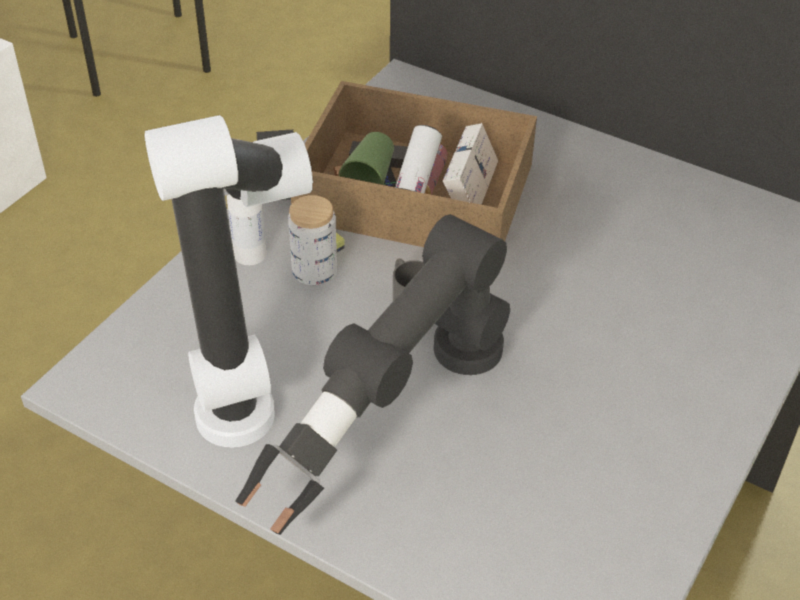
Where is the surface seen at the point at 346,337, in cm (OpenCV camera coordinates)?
(-7.7, 5.4, 172.3)

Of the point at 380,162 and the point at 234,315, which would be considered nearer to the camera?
the point at 234,315

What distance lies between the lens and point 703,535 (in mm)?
1773

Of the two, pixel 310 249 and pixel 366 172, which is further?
pixel 366 172

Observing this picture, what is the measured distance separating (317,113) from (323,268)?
190.4cm

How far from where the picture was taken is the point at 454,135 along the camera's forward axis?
2.384 m

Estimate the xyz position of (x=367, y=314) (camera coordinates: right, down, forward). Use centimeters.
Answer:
(-5.7, 2.5, 209.1)

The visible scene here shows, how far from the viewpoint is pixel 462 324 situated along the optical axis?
192.8 cm

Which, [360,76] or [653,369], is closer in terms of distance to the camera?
[653,369]

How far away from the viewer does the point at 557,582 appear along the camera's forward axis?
1713 mm

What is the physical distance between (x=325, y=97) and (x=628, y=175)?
1815mm

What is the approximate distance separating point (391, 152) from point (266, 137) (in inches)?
9.41

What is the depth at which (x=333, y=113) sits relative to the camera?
2.344 m

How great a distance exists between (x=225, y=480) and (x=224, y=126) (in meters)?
0.559

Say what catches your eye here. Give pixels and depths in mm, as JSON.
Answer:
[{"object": "can", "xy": [419, 159], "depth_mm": 2172}, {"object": "cup", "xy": [371, 154], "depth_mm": 2223}]

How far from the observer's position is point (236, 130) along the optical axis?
385.5 cm

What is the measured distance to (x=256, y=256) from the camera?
216.7cm

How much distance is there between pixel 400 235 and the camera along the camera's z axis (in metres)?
2.212
